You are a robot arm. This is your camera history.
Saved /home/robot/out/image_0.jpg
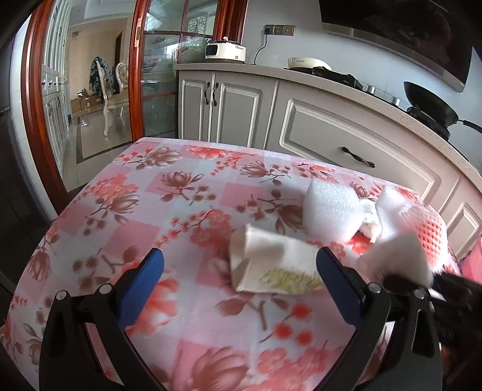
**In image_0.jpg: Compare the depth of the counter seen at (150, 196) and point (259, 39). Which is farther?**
I think point (259, 39).

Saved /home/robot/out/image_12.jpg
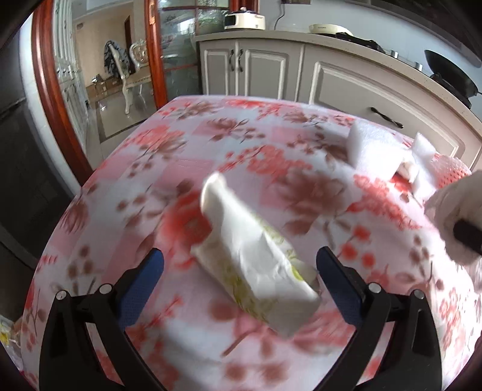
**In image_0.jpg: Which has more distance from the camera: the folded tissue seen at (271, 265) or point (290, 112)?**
point (290, 112)

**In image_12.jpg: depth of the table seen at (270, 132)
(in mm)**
It's 258 mm away.

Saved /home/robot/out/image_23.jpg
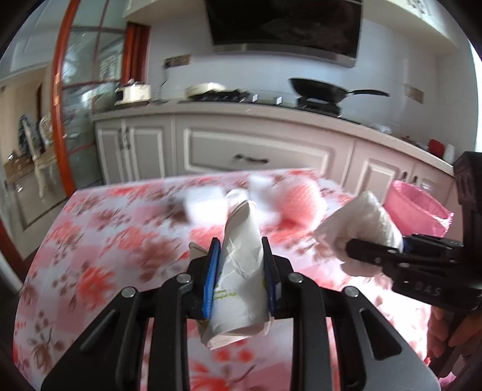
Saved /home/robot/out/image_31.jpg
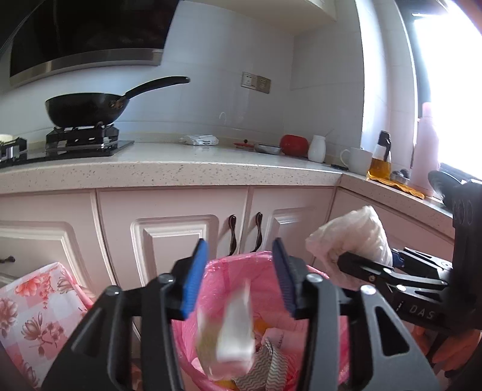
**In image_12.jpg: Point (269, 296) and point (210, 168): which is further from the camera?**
Point (210, 168), I'd say.

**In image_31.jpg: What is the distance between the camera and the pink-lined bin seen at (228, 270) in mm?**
That's 274 mm.

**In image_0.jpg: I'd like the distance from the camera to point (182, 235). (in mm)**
The camera is 196 mm from point (182, 235).

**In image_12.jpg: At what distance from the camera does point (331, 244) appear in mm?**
Its depth is about 139 mm.

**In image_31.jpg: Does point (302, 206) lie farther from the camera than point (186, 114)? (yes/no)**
no

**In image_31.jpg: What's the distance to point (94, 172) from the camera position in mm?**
209 mm, roughly.

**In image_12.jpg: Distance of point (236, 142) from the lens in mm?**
I'd say 238 mm.

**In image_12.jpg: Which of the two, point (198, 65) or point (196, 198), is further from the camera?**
The farther one is point (198, 65).

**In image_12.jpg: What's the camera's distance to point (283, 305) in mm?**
81 mm, roughly.

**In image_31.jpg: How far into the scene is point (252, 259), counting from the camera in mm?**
Maybe 282 mm.

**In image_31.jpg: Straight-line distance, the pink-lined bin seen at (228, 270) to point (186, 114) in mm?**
737 mm

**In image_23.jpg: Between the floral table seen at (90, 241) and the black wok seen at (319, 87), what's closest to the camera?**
That would be the floral table.

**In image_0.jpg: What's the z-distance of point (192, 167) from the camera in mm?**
Somewhere near 306 mm.

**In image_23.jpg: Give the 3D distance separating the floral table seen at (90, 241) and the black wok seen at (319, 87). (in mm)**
My estimate is 918 mm.

